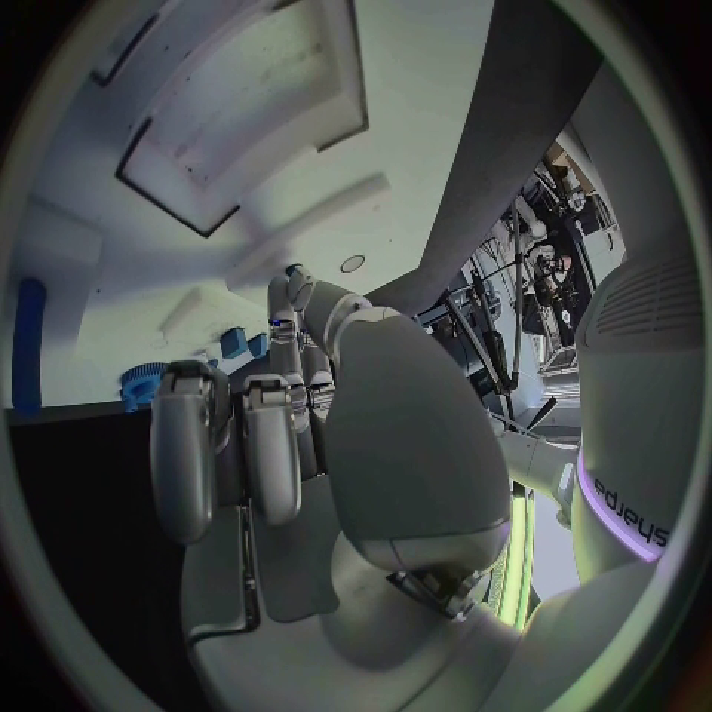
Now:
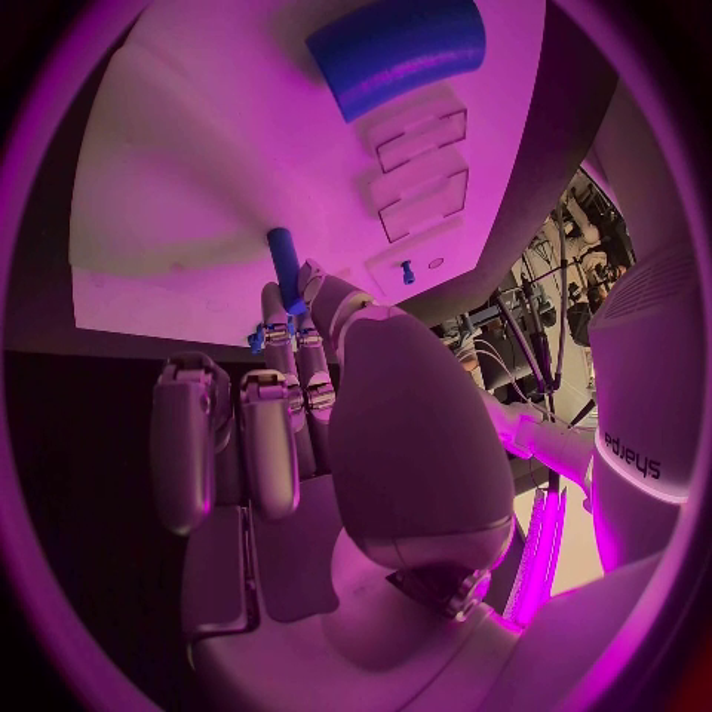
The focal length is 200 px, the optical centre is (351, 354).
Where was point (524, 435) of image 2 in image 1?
hidden
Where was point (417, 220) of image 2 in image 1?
[260, 171]
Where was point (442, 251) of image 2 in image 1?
[361, 243]
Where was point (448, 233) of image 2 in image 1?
[364, 208]
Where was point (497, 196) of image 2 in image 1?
[451, 143]
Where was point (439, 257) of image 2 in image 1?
[358, 253]
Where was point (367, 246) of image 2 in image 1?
[211, 250]
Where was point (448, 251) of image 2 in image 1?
[373, 242]
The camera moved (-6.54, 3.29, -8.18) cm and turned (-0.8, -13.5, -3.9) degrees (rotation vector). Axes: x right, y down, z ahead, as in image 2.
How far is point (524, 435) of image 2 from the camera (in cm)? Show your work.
In image 1: hidden, so can't triangulate
Depth by eye: about 36.9 cm
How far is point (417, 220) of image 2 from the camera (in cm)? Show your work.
In image 1: (260, 171)
Lens distortion: too large to triangulate
Depth by eye: about 13.8 cm
